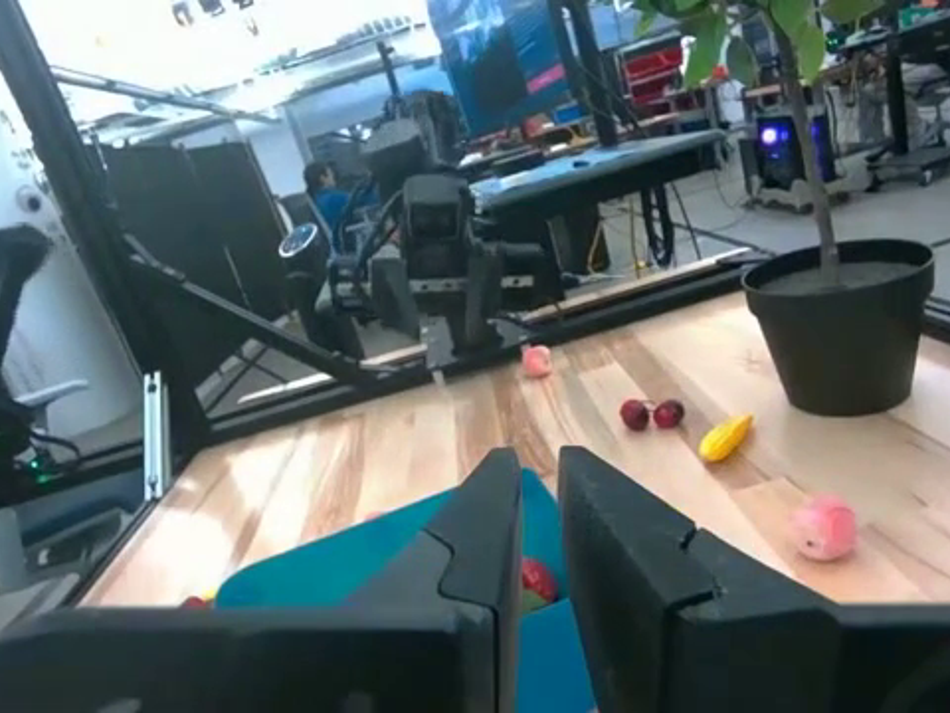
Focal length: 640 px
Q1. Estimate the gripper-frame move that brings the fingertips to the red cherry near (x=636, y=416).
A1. Move 11.6 cm to the right, 16.8 cm down and 36.8 cm forward.

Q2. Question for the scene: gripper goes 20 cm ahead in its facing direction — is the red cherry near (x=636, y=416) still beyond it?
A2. Yes.

